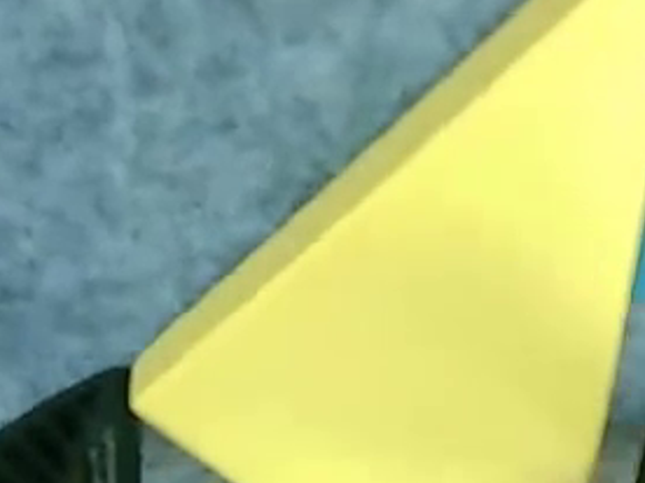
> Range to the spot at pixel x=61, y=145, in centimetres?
10.2 cm
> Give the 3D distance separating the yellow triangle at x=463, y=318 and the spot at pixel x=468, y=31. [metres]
0.028 m
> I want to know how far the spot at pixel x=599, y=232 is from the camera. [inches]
4.0 in
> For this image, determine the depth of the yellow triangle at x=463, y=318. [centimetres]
10.7 cm
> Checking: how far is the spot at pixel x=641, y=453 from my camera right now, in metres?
0.118 m
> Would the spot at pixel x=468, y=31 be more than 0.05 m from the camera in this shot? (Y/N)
Y
